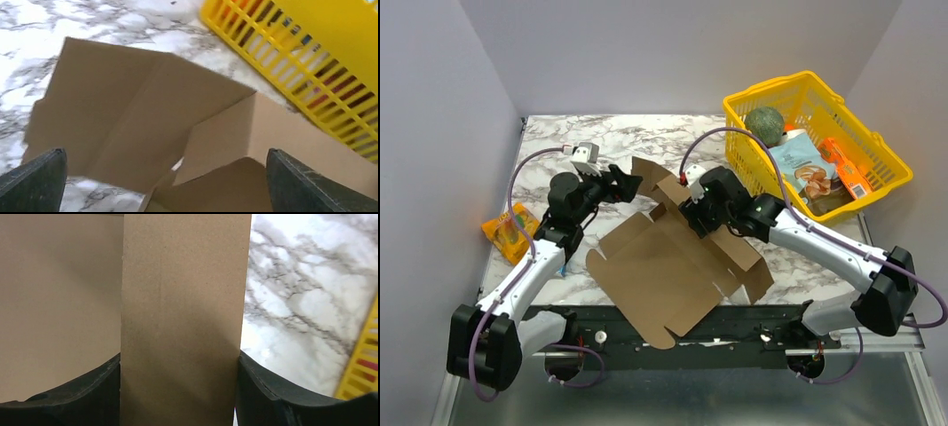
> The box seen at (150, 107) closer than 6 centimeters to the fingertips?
No
